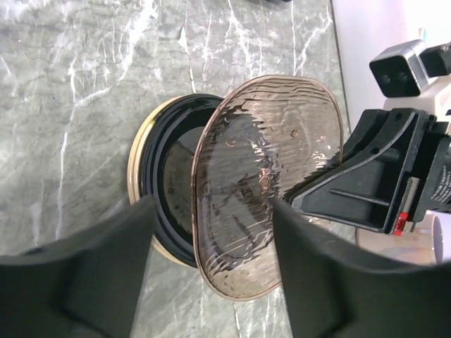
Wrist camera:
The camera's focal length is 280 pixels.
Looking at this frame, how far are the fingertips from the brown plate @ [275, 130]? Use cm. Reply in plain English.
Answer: I estimate 6.6cm.
